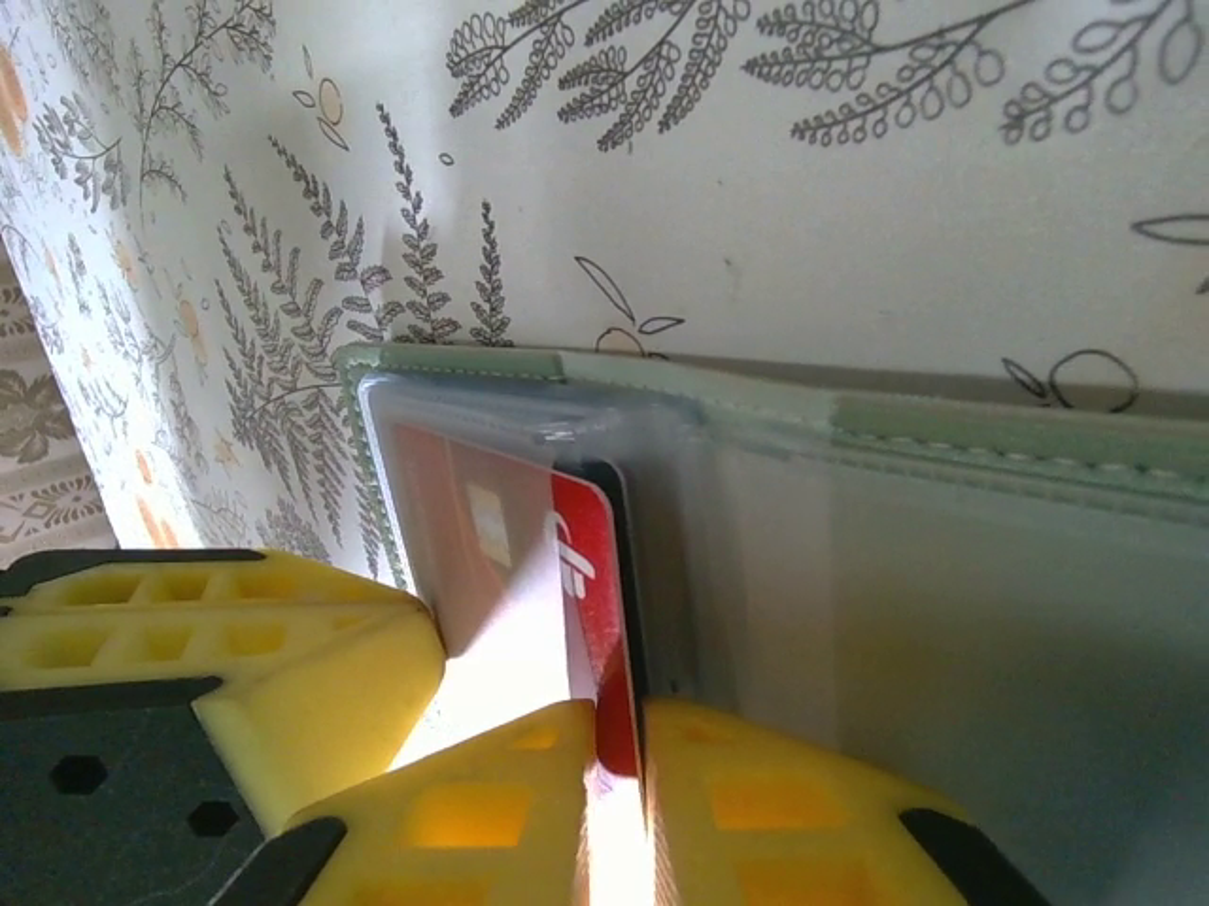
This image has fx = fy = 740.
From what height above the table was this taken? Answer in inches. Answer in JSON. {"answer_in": 2.6}
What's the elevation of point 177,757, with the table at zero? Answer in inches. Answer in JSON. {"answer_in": 2.2}
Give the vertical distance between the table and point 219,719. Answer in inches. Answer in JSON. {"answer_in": 2.0}
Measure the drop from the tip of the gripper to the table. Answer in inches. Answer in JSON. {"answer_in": 0.6}
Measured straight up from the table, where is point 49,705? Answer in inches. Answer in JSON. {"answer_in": 2.6}
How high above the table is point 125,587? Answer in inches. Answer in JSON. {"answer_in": 2.0}
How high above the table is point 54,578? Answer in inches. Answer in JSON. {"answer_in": 2.3}
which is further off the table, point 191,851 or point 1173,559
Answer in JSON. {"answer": "point 191,851"}
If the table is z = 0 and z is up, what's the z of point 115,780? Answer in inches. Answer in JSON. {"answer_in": 2.5}
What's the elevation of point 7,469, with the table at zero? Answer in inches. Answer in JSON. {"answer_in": 1.5}
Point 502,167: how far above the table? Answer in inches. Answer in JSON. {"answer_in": 0.0}
